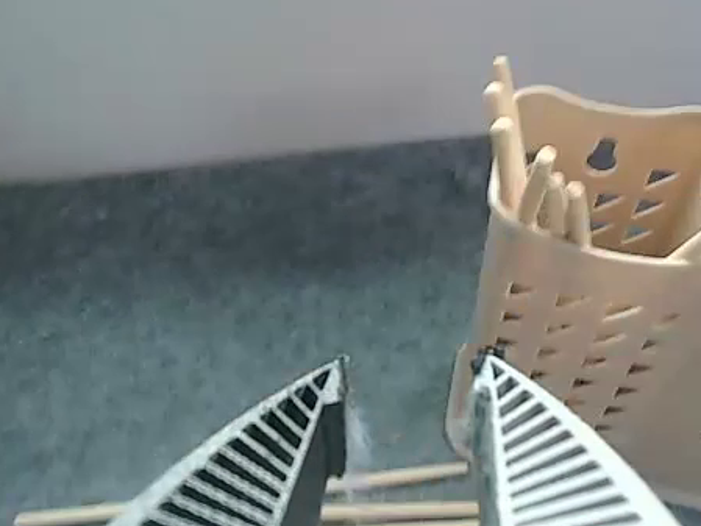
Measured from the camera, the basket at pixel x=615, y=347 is 23 cm away.
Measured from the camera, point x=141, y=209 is 44 cm away.
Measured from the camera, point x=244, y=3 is 39 cm away.
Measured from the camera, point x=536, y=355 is 25 cm away.
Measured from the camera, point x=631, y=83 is 47 cm away.
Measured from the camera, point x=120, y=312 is 39 cm away.
